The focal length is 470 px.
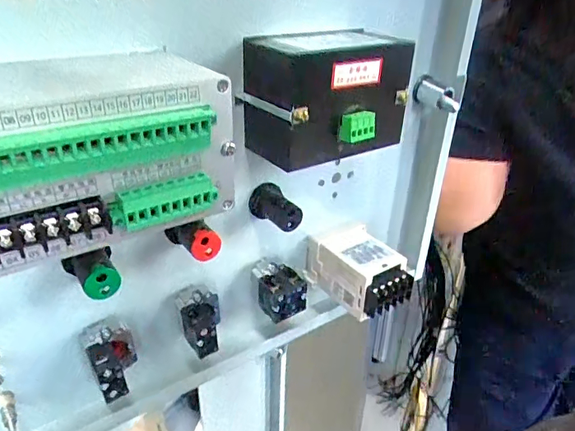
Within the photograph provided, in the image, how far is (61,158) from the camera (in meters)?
0.172

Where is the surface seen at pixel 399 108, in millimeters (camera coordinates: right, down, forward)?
(78, -75, 327)

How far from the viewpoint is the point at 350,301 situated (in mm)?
382

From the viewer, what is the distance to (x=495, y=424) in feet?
3.435

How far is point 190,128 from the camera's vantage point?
0.649 ft

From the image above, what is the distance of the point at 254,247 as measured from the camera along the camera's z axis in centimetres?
37.3

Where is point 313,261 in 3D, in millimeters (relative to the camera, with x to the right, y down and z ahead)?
(23, 41, 411)

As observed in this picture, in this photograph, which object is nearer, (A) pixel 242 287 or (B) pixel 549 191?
(A) pixel 242 287

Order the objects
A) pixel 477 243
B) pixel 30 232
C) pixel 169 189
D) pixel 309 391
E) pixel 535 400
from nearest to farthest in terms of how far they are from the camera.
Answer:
1. pixel 30 232
2. pixel 169 189
3. pixel 477 243
4. pixel 535 400
5. pixel 309 391

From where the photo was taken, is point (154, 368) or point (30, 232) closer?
point (30, 232)

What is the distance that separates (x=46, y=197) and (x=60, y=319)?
0.480 feet

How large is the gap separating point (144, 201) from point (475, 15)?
30.7 centimetres

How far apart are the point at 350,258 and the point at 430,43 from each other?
181mm

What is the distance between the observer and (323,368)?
1323 millimetres

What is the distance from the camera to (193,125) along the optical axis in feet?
0.651

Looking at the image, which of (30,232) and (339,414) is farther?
(339,414)

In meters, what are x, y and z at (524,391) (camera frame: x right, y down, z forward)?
(0.516, 0.383, 1.018)

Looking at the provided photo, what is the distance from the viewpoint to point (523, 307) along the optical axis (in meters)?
0.926

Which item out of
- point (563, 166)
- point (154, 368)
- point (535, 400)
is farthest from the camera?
point (535, 400)

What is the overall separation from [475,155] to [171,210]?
60.3 centimetres

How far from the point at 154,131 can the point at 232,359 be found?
240 millimetres

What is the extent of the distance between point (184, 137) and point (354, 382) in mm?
1269

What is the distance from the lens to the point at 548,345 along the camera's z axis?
0.946m
